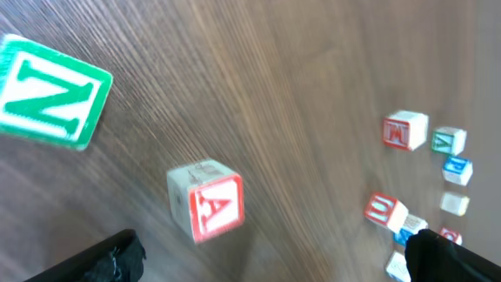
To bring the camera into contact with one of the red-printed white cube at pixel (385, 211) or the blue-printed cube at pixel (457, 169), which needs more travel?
the blue-printed cube
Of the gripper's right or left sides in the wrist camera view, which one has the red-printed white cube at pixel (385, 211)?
right
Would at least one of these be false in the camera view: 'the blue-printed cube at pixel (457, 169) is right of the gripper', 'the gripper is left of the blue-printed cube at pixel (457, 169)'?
no
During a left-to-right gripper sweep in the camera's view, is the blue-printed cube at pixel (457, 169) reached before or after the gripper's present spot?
after
